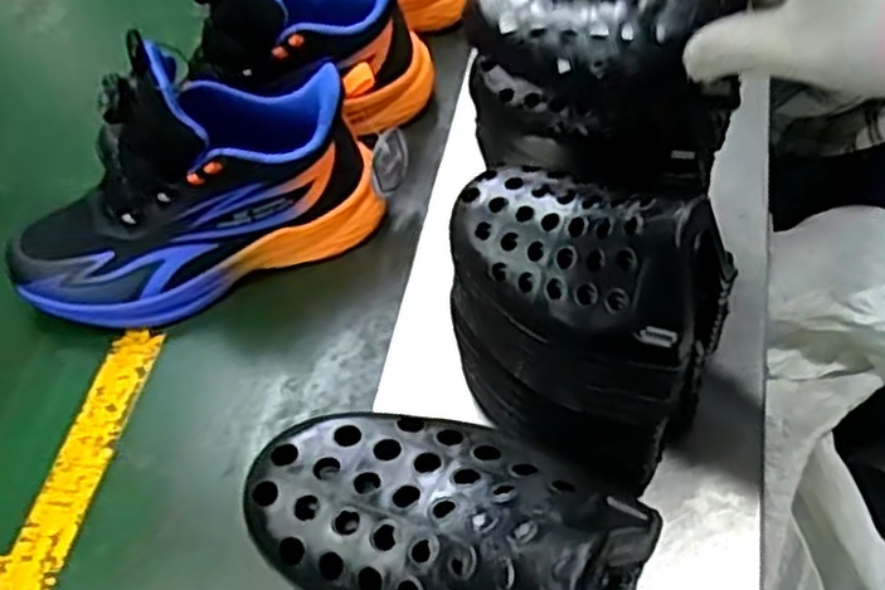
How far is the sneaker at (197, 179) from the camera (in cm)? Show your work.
Edge pixels: (24, 229), (379, 227)
Physical size parallel to the image plane ≈ 23.1 cm
Size in pixels = √((379 - 24)² + (229 - 227)²) = 355 px
Focal length ≈ 870 px
Depth = focal length · physical size / size in pixels = 870 · 23.1 / 355 = 56.6 cm
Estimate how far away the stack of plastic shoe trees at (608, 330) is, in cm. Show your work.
Edge pixels: (633, 192), (633, 494)
Physical size parallel to the image plane ≈ 15.7 cm
Size in pixels = 494 - 192 = 302 px
Depth = focal length · physical size / size in pixels = 870 · 15.7 / 302 = 45.2 cm
